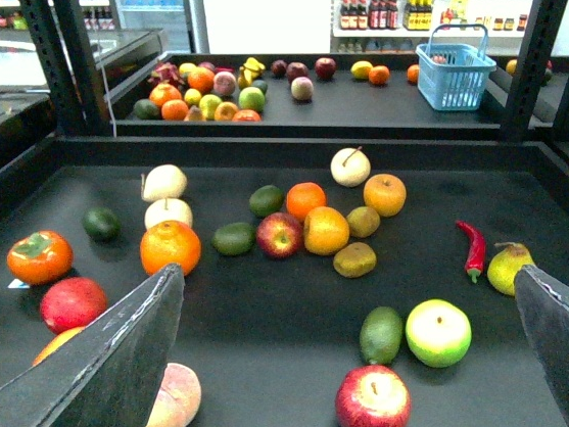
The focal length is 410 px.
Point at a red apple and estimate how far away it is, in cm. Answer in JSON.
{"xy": [373, 398], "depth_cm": 43.5}
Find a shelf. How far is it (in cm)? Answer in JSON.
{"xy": [558, 203], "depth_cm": 86.2}
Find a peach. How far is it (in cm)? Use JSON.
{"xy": [175, 395], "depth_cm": 44.2}
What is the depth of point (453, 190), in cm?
90.4
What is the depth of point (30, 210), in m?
0.843
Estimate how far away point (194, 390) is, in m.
0.461
